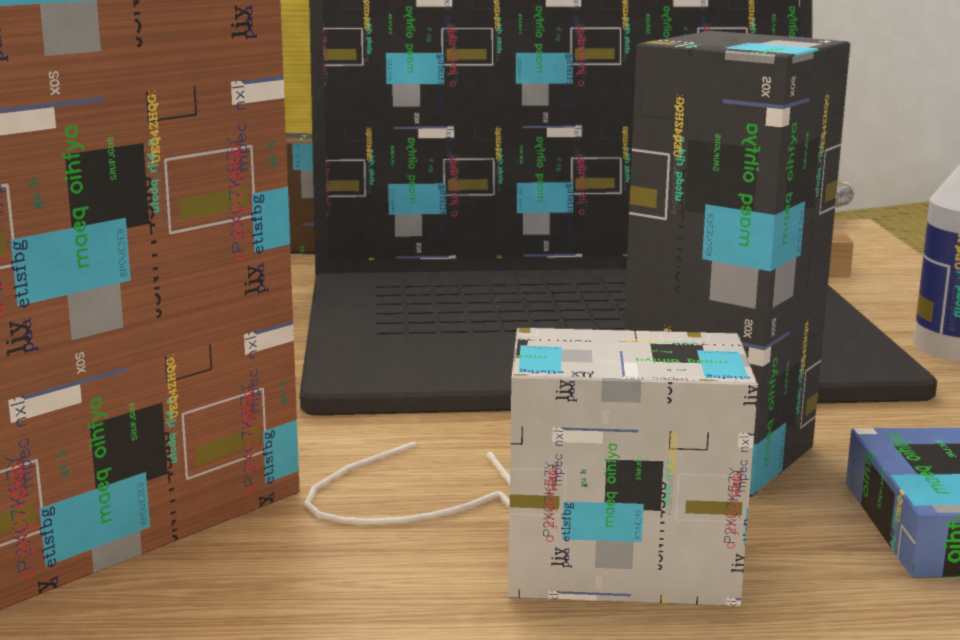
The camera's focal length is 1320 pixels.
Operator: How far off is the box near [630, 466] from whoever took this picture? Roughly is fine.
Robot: 0.49 m.
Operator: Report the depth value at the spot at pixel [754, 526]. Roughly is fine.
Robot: 0.57 m.
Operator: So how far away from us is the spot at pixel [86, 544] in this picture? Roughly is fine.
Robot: 0.52 m.
